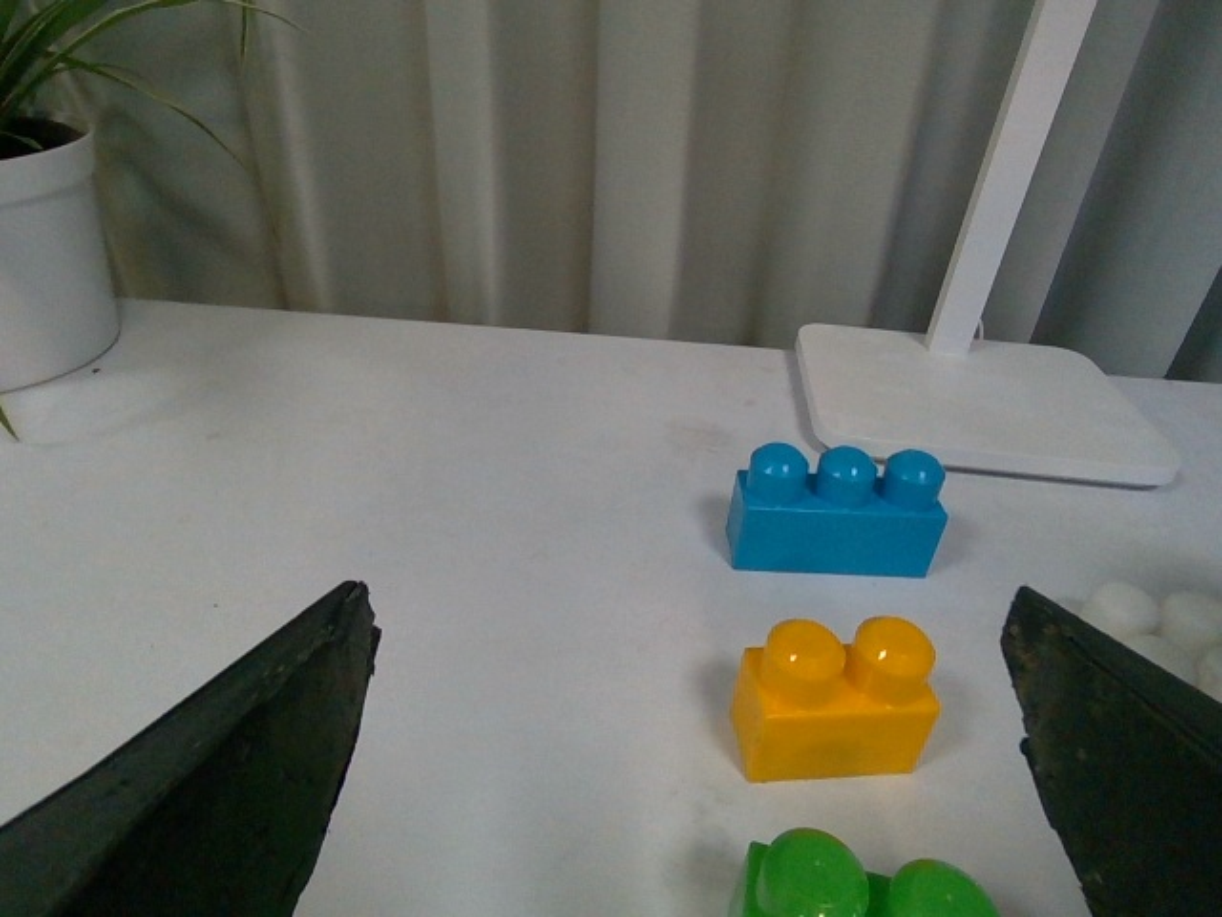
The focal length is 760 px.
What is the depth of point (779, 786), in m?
0.276
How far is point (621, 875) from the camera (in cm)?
24.7
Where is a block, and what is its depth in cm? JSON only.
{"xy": [846, 516], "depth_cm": 35.4}
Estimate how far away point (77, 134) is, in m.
0.481
